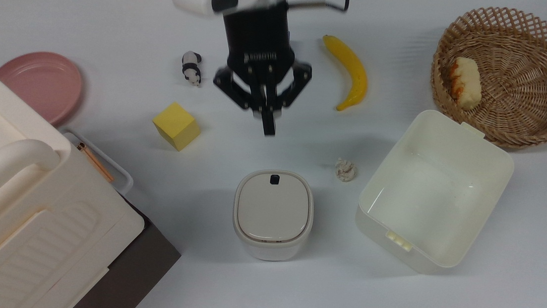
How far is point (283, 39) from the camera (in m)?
0.511
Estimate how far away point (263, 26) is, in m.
0.487
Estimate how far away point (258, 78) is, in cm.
55.0
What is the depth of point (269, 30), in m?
0.493
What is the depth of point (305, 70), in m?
0.545
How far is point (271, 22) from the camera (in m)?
0.490
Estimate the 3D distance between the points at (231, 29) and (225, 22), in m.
0.011
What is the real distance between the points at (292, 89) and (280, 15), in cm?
9.7
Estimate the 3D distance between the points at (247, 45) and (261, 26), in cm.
2.8
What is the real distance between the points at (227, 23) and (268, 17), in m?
0.049
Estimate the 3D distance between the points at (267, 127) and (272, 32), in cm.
14.1
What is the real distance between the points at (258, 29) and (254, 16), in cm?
1.6
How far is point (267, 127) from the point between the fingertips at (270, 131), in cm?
1.5
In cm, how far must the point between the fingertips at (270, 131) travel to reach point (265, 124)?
2.2
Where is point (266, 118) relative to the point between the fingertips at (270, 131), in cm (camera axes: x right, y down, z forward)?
-0.4, -1.7, -2.3
